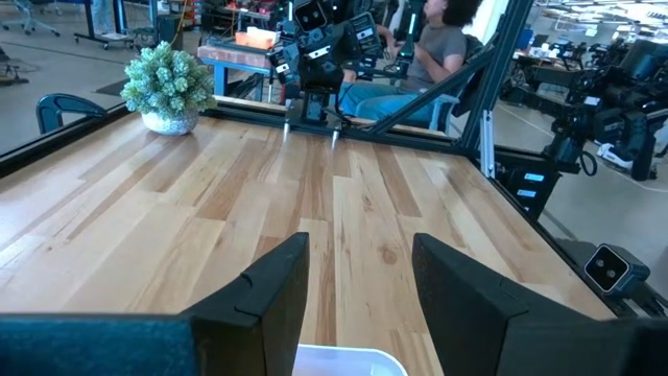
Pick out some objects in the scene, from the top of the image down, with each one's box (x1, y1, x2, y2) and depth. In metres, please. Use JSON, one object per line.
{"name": "orange box", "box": [235, 31, 273, 49], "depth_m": 1.909}
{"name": "potted green plant", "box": [121, 42, 216, 136], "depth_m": 0.536}

